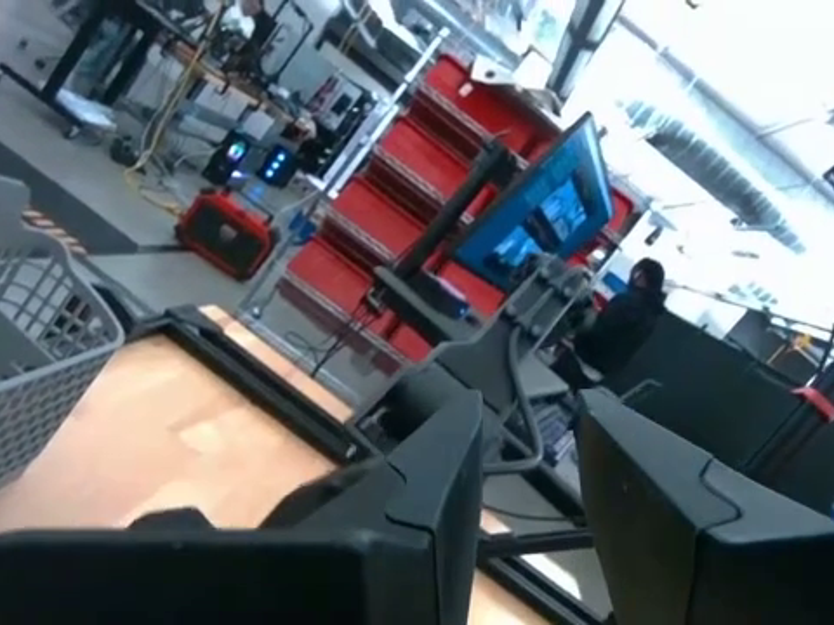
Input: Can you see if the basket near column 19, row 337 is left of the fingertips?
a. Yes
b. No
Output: a.
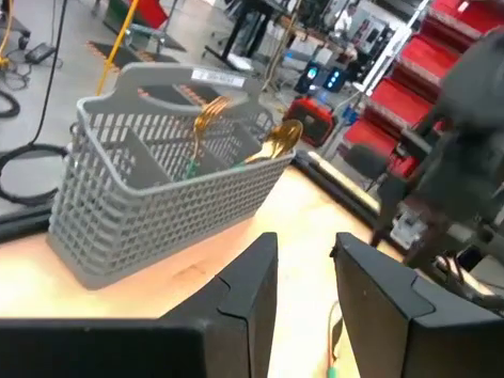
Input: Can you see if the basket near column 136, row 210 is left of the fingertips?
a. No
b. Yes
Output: b.
